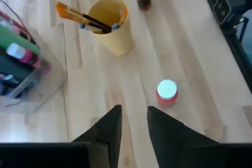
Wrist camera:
How far away along the pointing direction is the red bottle near (166, 92) from the gripper fingertips? A rough figure will do.

About 100 mm.

to reach the red bottle near (166, 92) do the jaws go right? Yes or no?

Yes.

